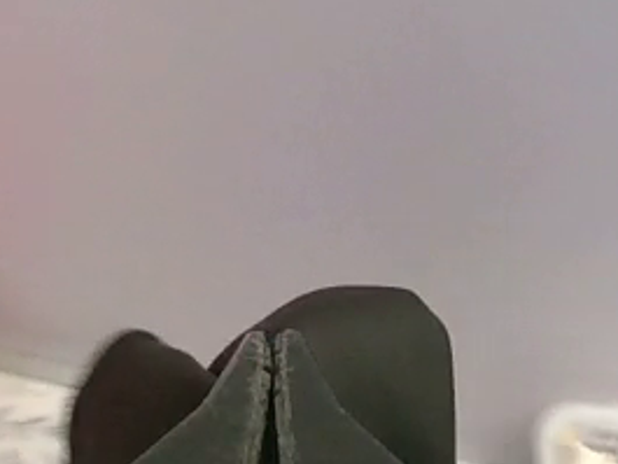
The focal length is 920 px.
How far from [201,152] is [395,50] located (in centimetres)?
15.0

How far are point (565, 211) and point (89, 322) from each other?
0.383 metres

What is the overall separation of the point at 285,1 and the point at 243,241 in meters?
0.191

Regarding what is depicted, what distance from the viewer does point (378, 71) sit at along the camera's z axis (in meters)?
0.542

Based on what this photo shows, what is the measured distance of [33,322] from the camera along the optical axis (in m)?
0.751

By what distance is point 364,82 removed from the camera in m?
0.549

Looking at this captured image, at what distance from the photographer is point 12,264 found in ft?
2.327

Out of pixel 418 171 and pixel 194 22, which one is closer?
pixel 194 22

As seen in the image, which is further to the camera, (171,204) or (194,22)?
(171,204)

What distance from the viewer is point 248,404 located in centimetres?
11.0

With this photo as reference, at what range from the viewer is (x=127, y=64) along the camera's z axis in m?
0.567

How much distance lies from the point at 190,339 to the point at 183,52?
262 mm

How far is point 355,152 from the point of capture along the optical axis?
0.584 meters

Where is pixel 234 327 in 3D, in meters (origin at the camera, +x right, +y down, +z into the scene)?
(-0.058, 0.074, 0.713)

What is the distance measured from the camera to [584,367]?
682 millimetres

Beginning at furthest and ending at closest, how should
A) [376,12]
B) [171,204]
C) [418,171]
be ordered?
[171,204] > [418,171] > [376,12]

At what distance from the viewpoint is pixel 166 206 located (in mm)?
641

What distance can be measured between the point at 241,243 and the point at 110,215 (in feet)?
0.316

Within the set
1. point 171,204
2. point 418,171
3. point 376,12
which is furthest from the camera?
point 171,204

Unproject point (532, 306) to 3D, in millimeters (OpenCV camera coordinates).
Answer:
(156, 52, 647)

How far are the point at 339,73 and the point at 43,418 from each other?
376 millimetres

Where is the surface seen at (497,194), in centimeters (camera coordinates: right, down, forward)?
(12.0, -2.4, 58.8)
